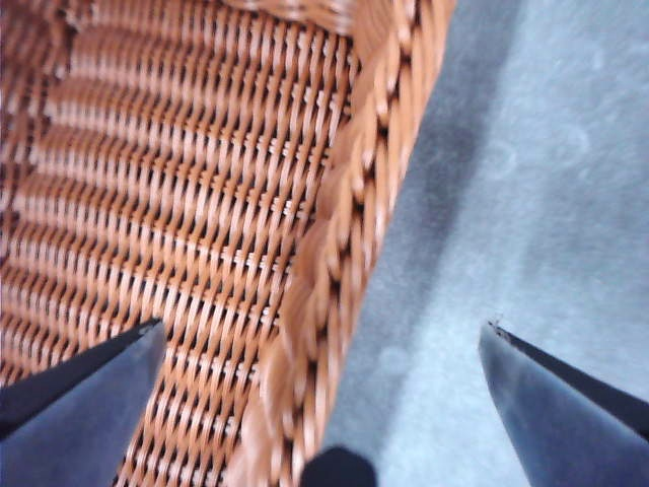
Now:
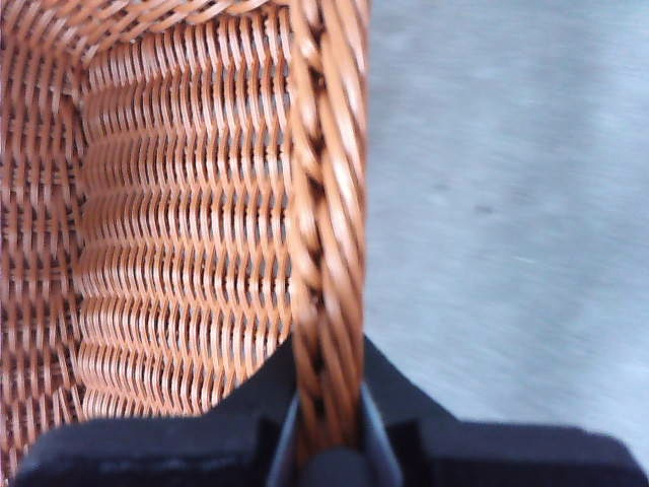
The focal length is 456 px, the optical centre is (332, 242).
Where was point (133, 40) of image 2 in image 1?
out of view
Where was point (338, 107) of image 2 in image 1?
moved
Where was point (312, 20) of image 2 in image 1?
moved
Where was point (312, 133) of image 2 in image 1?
moved
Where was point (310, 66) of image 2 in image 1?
moved
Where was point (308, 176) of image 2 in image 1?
moved
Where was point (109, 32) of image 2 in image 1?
out of view
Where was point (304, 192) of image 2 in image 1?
moved
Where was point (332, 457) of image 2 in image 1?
on the gripper
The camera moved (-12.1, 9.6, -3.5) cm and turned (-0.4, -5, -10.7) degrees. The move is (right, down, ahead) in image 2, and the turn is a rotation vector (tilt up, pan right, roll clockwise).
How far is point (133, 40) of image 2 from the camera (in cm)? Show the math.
Same point in image 1: out of view, so can't triangulate
Depth by eye ~ 22.9 cm
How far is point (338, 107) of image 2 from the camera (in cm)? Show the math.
Same point in image 1: it moved, so can't triangulate
Depth by eye ~ 8.8 cm
